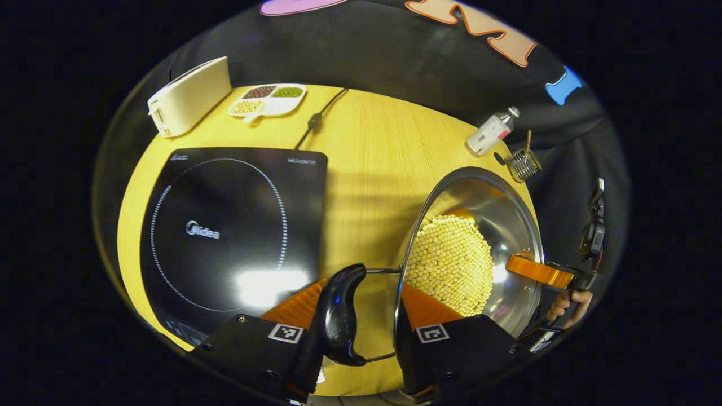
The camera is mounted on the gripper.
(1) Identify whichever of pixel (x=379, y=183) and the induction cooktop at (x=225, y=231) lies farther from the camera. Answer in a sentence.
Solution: Ranking pixel (x=379, y=183) and the induction cooktop at (x=225, y=231) by depth, the farther comes out as pixel (x=379, y=183).
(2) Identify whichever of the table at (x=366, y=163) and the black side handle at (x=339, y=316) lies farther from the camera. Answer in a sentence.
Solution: Ranking the table at (x=366, y=163) and the black side handle at (x=339, y=316) by depth, the farther comes out as the table.
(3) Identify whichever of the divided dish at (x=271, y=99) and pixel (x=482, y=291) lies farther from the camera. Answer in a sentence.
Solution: Ranking the divided dish at (x=271, y=99) and pixel (x=482, y=291) by depth, the farther comes out as the divided dish at (x=271, y=99).
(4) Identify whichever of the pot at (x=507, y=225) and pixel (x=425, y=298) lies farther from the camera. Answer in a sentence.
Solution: Ranking the pot at (x=507, y=225) and pixel (x=425, y=298) by depth, the farther comes out as the pot at (x=507, y=225).
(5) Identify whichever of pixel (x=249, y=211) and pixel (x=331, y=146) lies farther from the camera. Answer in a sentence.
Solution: Ranking pixel (x=249, y=211) and pixel (x=331, y=146) by depth, the farther comes out as pixel (x=331, y=146).
